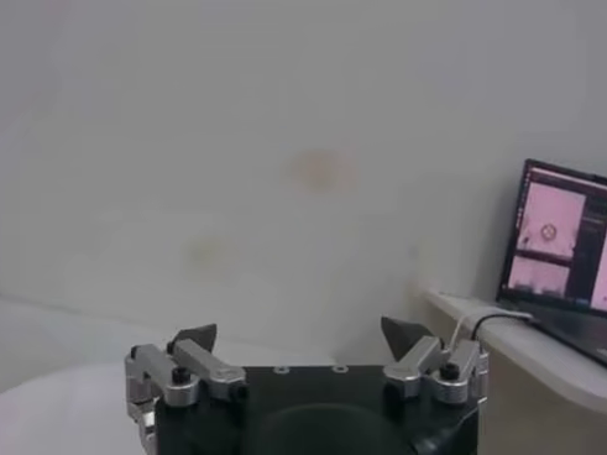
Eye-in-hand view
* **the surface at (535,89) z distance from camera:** 73 centimeters
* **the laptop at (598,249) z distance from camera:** 73 centimeters
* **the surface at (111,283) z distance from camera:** 66 centimeters
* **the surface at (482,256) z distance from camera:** 76 centimeters
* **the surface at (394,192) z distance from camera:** 72 centimeters
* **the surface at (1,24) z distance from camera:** 59 centimeters
